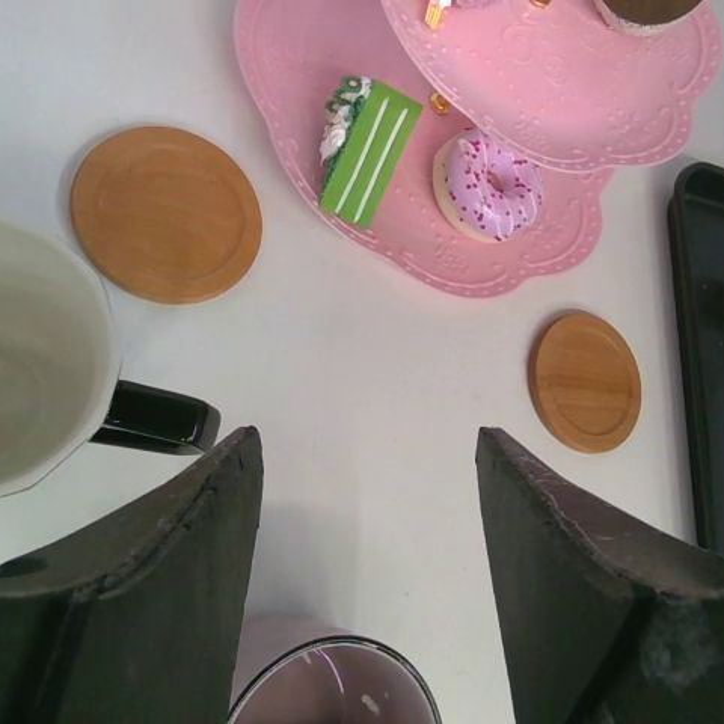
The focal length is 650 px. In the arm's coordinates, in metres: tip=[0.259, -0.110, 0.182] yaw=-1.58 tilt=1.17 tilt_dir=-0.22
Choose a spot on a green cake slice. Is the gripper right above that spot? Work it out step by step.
Green cake slice: at (361, 172)
Where the gripper would land: (207, 485)
Gap right in the picture ≈ 0.062 m
Gap up in the picture ≈ 0.159 m
Picture right, in the arm's axes = (cos(yaw), sin(yaw)) = (cos(-1.58), sin(-1.58)) = (-0.009, -1.000)
Picture up, in the arm's axes = (-sin(yaw), cos(yaw)) = (1.000, -0.009)
Move = gap right × picture right + gap up × picture up = 0.062 × (-0.009, -1.000) + 0.159 × (1.000, -0.009) = (0.158, -0.063) m
Target = tip + move = (0.259, -0.110) + (0.158, -0.063) = (0.417, -0.173) m
Length of the move = √(0.158² + (-0.063)²) = 0.170 m
Lined up (within 0.02 m)? 0.170 ≥ 0.02, so no
